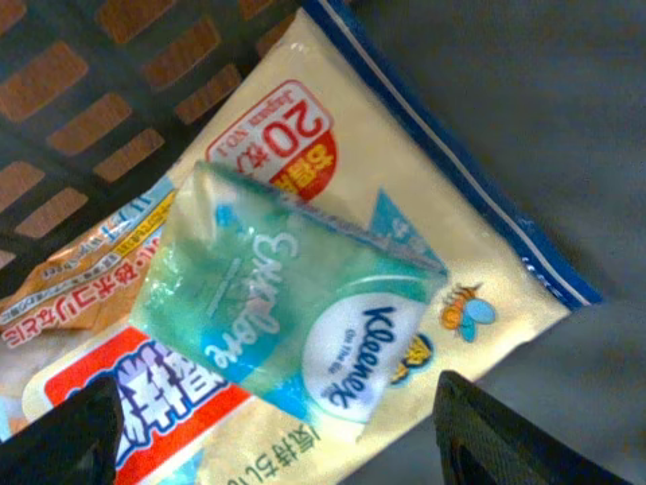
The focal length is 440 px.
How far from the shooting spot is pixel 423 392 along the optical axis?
5.52 inches

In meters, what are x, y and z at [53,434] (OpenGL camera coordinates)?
(-0.043, -0.030, -0.064)

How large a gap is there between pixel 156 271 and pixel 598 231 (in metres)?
0.15

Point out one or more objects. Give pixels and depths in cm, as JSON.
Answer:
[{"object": "yellow bag", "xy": [493, 253], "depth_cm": 14.4}, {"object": "Kleenex pack", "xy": [294, 310], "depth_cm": 11.0}]

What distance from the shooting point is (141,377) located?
137mm

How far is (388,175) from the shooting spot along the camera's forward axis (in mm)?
139

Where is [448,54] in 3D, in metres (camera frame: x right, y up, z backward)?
(0.048, 0.072, -0.173)

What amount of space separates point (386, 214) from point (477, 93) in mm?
69

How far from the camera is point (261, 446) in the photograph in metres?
0.13

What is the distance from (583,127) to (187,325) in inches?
6.06

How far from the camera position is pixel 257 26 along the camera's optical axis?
141 millimetres

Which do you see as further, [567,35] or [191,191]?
[567,35]

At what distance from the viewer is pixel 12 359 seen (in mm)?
130

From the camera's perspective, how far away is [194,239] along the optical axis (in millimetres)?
116

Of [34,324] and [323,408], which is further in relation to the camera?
[34,324]

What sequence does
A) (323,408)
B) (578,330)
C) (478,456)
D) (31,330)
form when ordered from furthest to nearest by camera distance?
1. (578,330)
2. (31,330)
3. (323,408)
4. (478,456)

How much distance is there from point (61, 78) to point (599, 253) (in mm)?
180

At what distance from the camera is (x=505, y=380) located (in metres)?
0.16
